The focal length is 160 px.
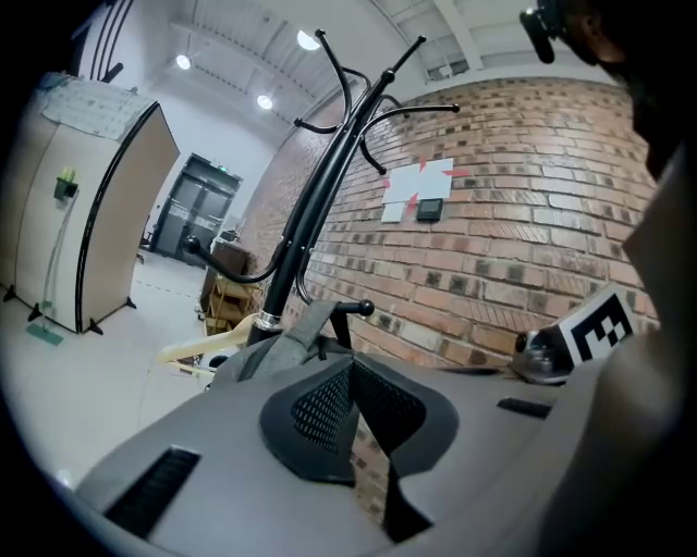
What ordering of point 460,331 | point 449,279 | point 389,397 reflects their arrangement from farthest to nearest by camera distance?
point 449,279 → point 460,331 → point 389,397

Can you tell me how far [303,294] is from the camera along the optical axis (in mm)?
229

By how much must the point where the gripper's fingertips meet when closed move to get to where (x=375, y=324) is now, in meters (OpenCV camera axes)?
(0.080, 0.113, 0.452)

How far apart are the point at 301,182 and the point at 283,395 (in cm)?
179.9

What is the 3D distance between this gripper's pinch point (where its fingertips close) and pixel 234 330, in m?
0.27

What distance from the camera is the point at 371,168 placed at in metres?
0.81

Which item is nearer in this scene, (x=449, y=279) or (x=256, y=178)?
(x=449, y=279)

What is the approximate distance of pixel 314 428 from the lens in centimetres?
6.5

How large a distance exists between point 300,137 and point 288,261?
3515 millimetres

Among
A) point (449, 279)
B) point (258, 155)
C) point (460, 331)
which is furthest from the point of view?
point (258, 155)

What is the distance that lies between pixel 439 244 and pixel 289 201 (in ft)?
4.98

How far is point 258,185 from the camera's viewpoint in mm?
3531

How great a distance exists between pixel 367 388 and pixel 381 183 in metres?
0.85

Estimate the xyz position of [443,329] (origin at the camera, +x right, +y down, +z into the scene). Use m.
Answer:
(0.262, 0.144, 0.411)

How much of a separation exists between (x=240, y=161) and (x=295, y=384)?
200.48 inches

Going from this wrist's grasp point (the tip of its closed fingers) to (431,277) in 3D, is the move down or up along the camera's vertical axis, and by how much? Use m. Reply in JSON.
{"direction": "up", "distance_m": 0.052}

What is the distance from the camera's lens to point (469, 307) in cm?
38.1

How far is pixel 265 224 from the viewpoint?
1.83 meters

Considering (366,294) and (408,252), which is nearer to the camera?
(408,252)

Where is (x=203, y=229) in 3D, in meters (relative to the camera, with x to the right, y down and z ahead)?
(-3.472, -1.154, 3.028)

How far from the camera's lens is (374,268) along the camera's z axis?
633 millimetres

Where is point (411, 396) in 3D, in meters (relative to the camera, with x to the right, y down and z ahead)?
(0.027, 0.053, 0.061)

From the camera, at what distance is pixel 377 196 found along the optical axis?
727 millimetres

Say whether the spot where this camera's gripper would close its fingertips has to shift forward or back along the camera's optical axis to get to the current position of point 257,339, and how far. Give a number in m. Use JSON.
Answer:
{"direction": "forward", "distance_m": 0.108}

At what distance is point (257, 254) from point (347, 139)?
1.78m

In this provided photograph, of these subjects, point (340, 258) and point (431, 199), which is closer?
point (431, 199)

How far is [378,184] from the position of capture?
743mm
